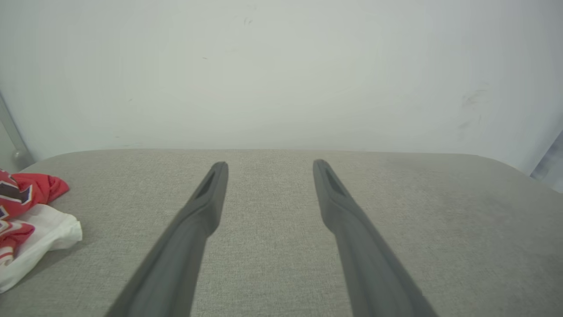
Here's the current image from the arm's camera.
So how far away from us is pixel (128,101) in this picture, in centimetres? 58.2 cm.
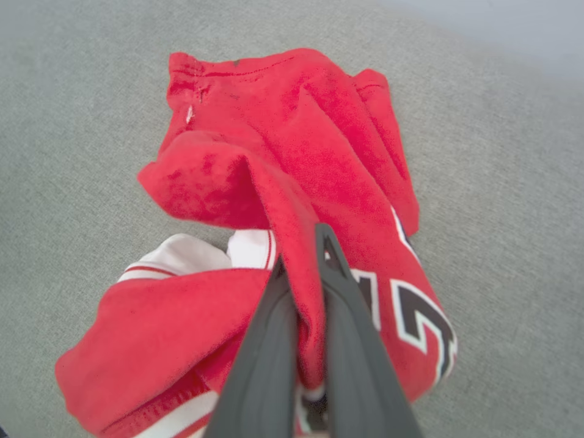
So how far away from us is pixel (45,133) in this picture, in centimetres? 26.3 cm.
